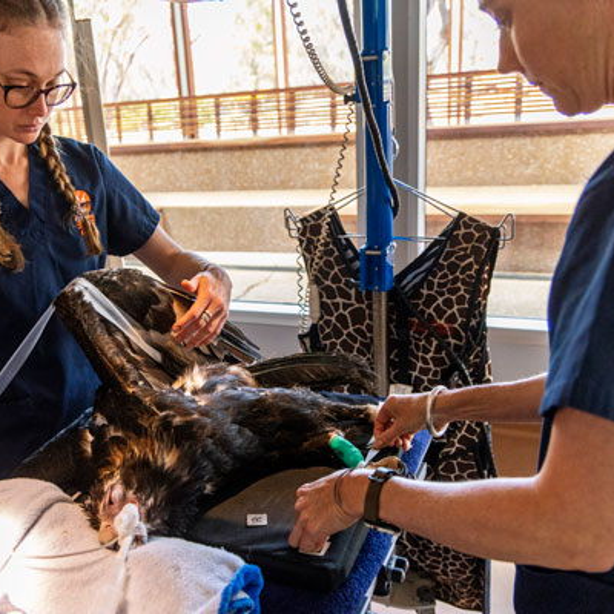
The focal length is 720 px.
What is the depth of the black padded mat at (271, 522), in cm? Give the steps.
Edges: (188, 529), (369, 529)
Physical size ≈ 24.6 cm
Size in the image = 369 − 188 = 181 px
Distance = focal length × physical size / size in the image = 720 × 24.6 / 181 = 97.9 cm
